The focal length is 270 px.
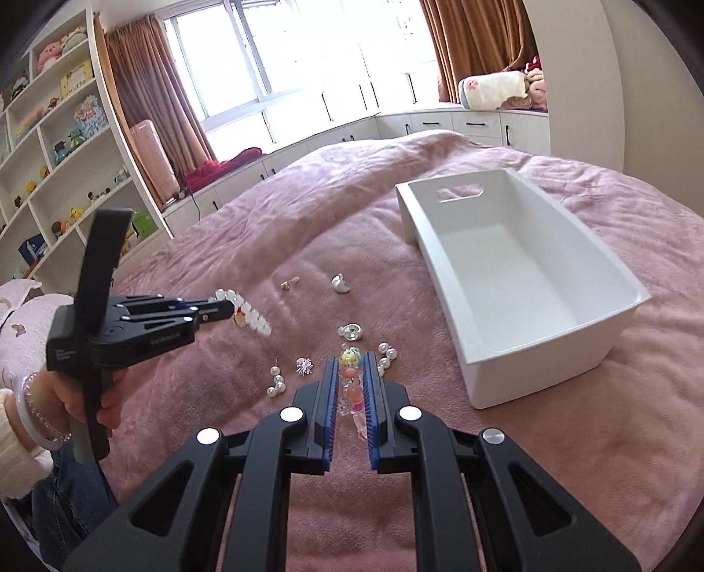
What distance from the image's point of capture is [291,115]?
6.857ft

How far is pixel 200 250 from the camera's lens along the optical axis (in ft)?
2.331

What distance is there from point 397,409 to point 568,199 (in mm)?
557

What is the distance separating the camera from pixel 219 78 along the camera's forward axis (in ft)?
4.967

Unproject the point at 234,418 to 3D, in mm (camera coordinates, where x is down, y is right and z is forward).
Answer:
(145, -135, 267)

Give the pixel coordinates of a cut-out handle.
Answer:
(460, 193)

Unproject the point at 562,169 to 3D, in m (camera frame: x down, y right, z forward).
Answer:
(-0.316, 0.542, 0.481)

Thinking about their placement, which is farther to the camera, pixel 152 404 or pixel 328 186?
pixel 328 186

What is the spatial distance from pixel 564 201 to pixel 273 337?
570 mm

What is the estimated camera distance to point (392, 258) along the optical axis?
38.7 centimetres

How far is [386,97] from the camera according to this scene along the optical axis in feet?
7.691

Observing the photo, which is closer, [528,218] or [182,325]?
[182,325]

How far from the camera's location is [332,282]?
0.367m

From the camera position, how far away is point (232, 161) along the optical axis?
4.757 ft

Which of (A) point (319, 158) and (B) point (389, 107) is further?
(B) point (389, 107)

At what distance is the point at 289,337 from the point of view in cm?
32.8

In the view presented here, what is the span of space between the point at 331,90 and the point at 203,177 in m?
1.709

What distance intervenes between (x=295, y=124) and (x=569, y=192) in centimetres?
244.7
